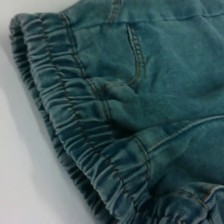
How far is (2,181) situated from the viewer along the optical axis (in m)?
0.19

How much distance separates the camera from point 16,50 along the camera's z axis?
21.9 centimetres

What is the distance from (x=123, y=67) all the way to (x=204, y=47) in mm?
104

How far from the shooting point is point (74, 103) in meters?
0.21

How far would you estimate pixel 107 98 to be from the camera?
0.22 m

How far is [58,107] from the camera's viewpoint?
20.1 cm

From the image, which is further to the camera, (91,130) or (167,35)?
(167,35)

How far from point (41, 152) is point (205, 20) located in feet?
0.73

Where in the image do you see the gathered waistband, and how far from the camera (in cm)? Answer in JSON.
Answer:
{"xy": [85, 126], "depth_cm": 20.2}

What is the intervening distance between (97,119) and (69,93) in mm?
28

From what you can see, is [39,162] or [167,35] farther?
[167,35]

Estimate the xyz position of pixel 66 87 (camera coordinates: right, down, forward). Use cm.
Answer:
(-3.3, -1.8, 20.9)

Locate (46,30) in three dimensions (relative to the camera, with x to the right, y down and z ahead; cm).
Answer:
(-4.9, -6.2, 21.7)

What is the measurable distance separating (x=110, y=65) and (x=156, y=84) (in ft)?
0.15

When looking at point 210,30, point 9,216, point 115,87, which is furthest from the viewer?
point 210,30

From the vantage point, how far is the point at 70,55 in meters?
0.22

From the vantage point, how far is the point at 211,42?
0.982ft

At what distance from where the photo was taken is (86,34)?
0.24 m
